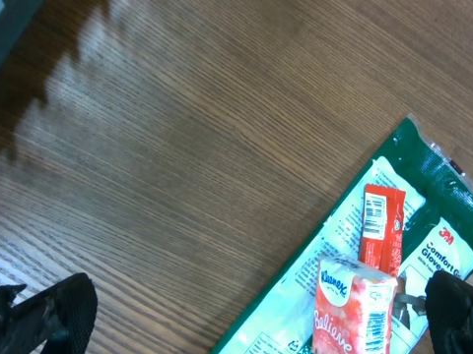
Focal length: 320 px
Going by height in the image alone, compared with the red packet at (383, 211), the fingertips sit lower.
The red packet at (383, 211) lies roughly 16 centimetres from the fingertips.
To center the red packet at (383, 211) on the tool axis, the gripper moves 9 centimetres right and 5 centimetres down.
